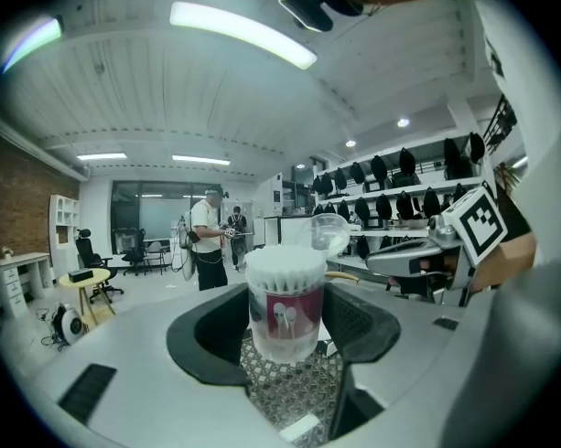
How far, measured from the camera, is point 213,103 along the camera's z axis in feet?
4.83

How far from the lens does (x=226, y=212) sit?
4020 mm

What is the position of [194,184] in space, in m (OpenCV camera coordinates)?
(-2.792, -1.272, 3.966)

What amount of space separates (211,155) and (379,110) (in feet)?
11.83

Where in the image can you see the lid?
(329, 230)

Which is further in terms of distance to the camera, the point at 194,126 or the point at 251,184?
the point at 251,184

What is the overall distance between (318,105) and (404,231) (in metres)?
2.03

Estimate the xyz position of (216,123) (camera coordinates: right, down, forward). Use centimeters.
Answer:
(-111.2, -171.3, 192.6)

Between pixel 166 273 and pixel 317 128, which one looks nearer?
pixel 317 128

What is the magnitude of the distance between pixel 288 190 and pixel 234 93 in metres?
4.64

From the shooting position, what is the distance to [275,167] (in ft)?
12.63

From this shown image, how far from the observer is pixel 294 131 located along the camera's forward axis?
2.30 metres

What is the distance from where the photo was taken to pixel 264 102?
5.205 ft

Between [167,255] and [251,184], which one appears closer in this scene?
[167,255]

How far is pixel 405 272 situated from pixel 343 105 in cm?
237.7

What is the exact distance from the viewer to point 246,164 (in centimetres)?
371.7

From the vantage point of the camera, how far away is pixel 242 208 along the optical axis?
4.27 meters

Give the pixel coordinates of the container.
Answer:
(285, 306)

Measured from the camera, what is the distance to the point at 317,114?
5.977ft
